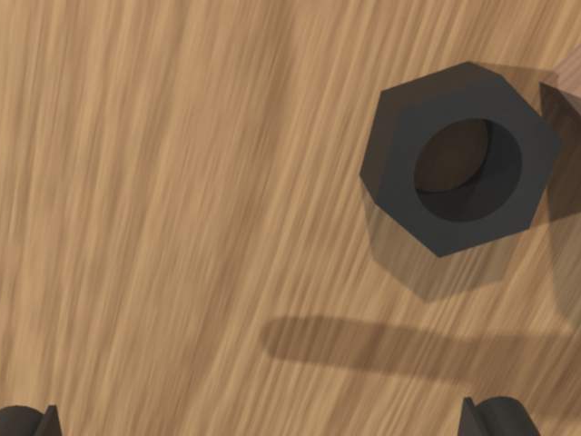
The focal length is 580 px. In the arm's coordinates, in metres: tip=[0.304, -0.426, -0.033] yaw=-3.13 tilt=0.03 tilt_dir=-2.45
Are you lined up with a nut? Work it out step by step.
Nut: at (496, 181)
Where the gripper would land: (258, 309)
Offset right in the picture ≈ 0.059 m
Offset up in the picture ≈ 0.043 m
Picture right, in the arm's axes = (cos(yaw), sin(yaw)) = (cos(-3.13), sin(-3.13)) = (-1.000, -0.012)
Picture up, in the arm's axes = (-sin(yaw), cos(yaw)) = (0.012, -1.000)
Move = offset right × picture right + offset up × picture up = 0.059 × (-1.000, -0.012) + 0.043 × (0.012, -1.000) = (-0.058, -0.044) m
Target = tip + move = (0.304, -0.426) + (-0.058, -0.044) = (0.246, -0.470) m
Distance to move = √((-0.058)² + (-0.044)²) = 0.073 m
Lined up (within 0.02 m)? 0.073 ≥ 0.02, so no
